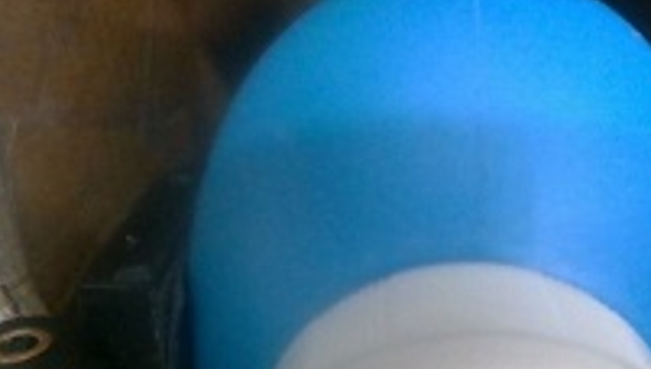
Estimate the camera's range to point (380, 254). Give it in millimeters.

69 millimeters.

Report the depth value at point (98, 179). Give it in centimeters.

7.7 centimeters.

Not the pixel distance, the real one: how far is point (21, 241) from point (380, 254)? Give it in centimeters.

3.7 centimeters.

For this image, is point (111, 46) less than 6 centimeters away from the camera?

No.

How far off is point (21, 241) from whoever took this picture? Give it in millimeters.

73 millimeters.

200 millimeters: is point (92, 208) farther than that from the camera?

No.

